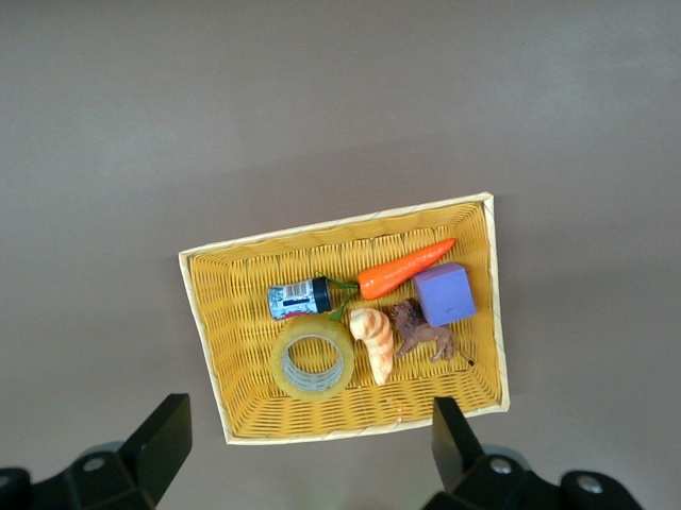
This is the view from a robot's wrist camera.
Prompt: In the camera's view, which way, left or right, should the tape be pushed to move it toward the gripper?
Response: Right.

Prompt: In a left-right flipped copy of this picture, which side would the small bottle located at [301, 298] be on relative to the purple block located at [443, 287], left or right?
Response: Right.

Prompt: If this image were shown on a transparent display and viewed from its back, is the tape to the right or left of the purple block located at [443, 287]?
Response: Right.

